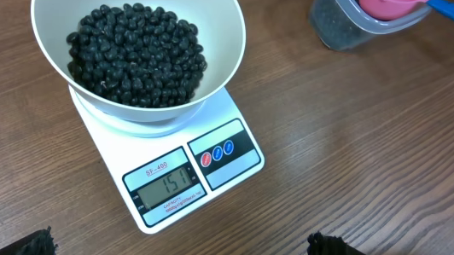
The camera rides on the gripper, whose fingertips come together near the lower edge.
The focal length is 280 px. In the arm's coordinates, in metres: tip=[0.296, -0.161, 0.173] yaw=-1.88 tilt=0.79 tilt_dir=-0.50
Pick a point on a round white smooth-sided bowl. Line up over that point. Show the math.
Round white smooth-sided bowl: at (212, 12)
Where the gripper would land: (151, 241)
Gap right in the image ≈ 0.042 m
Gap up in the image ≈ 0.213 m
Image right, in the arm's axes = (cos(yaw), sin(yaw)) = (cos(-1.88), sin(-1.88)) = (-0.304, -0.953)
Image up, in the arm's axes = (-sin(yaw), cos(yaw)) = (0.953, -0.304)
Move = gap right · image right + gap up · image up = 0.042 · (-0.304, -0.953) + 0.213 · (0.953, -0.304) = (0.190, -0.105) m
Target = tip + move = (0.296, -0.161) + (0.190, -0.105) = (0.486, -0.266) m
Distance to move = √(0.190² + (-0.105)²) = 0.217 m
Lined up before moving (within 0.02 m)? 0.217 ≥ 0.02, so no
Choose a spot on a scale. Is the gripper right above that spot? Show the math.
Scale: at (177, 159)
Where the gripper would land: (151, 241)
Gap right in the image ≈ 0.020 m
Gap up in the image ≈ 0.078 m
Image right, in the arm's axes = (cos(yaw), sin(yaw)) = (cos(-1.88), sin(-1.88)) = (-0.304, -0.953)
Image up, in the arm's axes = (-sin(yaw), cos(yaw)) = (0.953, -0.304)
Move = gap right · image right + gap up · image up = 0.020 · (-0.304, -0.953) + 0.078 · (0.953, -0.304) = (0.068, -0.043) m
Target = tip + move = (0.296, -0.161) + (0.068, -0.043) = (0.364, -0.204) m
Distance to move = √(0.068² + (-0.043)²) = 0.080 m
Lined up (within 0.02 m)? 0.080 ≥ 0.02, so no
